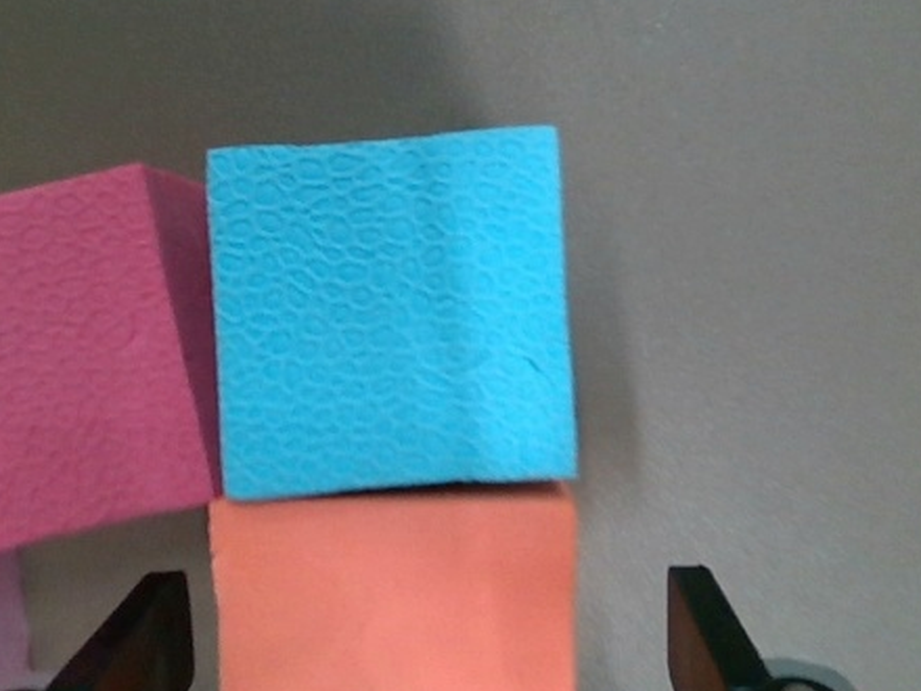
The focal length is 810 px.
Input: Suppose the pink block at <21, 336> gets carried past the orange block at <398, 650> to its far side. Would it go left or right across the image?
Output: right
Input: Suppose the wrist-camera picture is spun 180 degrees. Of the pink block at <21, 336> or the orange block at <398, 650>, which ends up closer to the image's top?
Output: the orange block
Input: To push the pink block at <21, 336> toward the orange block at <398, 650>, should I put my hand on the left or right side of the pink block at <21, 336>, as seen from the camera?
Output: left
